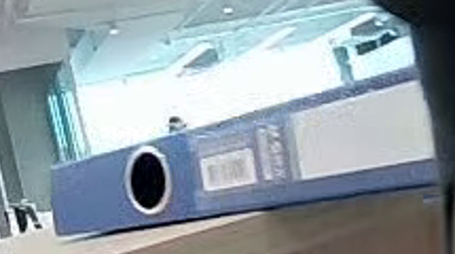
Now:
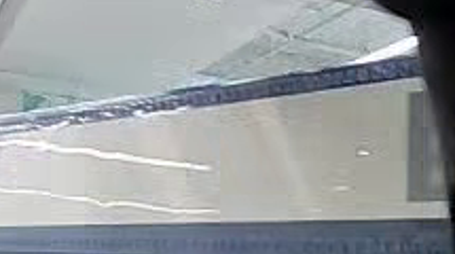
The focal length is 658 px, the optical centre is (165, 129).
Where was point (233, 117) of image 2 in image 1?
out of view
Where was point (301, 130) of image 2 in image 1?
out of view
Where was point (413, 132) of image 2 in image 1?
out of view
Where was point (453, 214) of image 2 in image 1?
on the gripper
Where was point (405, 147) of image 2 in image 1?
out of view
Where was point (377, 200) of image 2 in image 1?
out of view
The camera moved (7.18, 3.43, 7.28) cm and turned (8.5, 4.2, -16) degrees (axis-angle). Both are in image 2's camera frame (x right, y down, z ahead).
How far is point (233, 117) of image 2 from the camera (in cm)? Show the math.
Same point in image 1: out of view, so can't triangulate
Depth ~ 14.2 cm
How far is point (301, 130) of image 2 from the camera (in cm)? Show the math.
Same point in image 1: out of view, so can't triangulate
Depth ~ 13.5 cm
